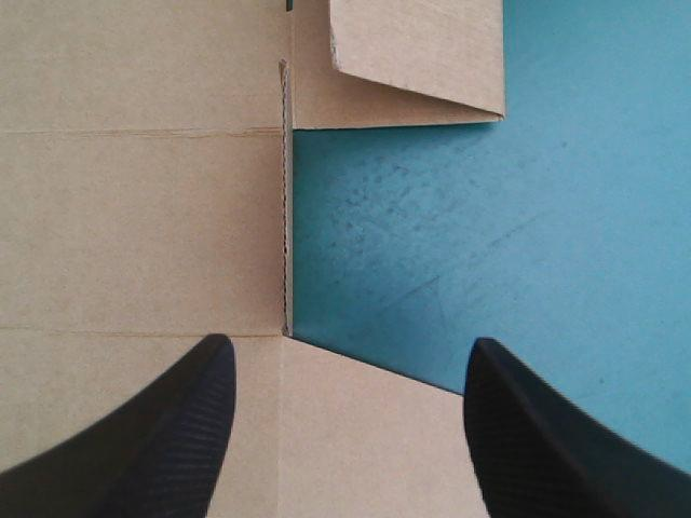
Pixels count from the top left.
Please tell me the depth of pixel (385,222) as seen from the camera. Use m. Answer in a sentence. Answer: From where the picture was taken, pixel (385,222) is about 0.260 meters away.
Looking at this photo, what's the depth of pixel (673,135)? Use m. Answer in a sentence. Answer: Relative to the camera, pixel (673,135) sits at a depth of 0.257 meters.
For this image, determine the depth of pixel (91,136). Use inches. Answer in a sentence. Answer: The camera is separated from pixel (91,136) by 10.6 inches.
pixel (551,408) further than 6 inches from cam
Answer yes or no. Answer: No
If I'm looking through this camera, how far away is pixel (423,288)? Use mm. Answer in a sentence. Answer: Pixel (423,288) has a depth from the camera of 257 millimeters.
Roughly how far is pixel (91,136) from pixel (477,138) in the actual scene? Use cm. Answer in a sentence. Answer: The 3D distance between pixel (91,136) and pixel (477,138) comes to 19.2 centimeters.
